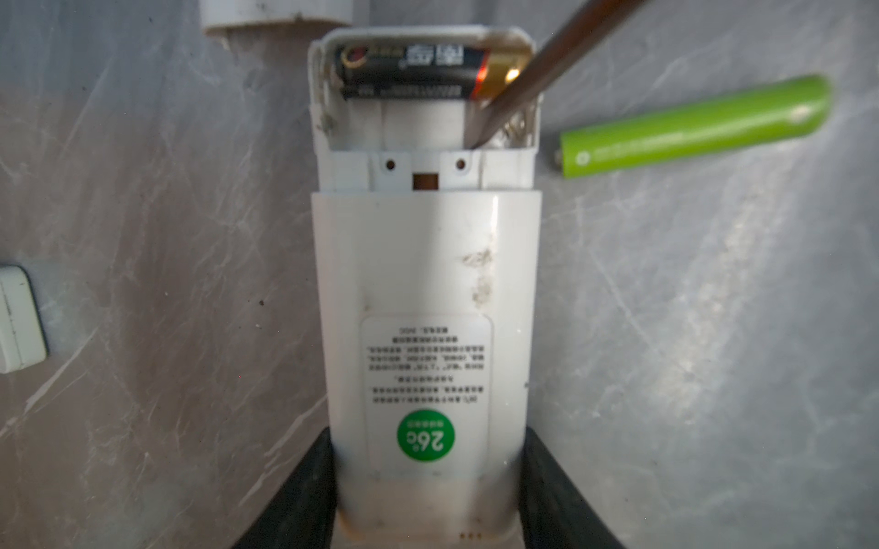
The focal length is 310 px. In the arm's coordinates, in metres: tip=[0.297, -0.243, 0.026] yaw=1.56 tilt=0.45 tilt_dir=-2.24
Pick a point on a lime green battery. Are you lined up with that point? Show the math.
Lime green battery: pixel (779, 111)
Spot straight below the gripper: (425, 447)
Offset right in the image ≈ 0.072 m
Offset up in the image ≈ 0.084 m
Image right, in the arm's axes = (cos(yaw), sin(yaw)) = (cos(1.56), sin(1.56)) = (0.011, 1.000)
Image up, in the arm's axes = (-sin(yaw), cos(yaw)) = (-1.000, 0.011)
Move = offset right × image right + offset up × image up = 0.072 × (0.011, 1.000) + 0.084 × (-1.000, 0.011) = (-0.083, 0.073) m
Target = tip + move = (0.297, -0.243) + (-0.083, 0.073) = (0.214, -0.170) m
Length of the move = √((-0.083)² + 0.073²) = 0.111 m
Lined up (within 0.02 m)? 0.111 ≥ 0.02, so no
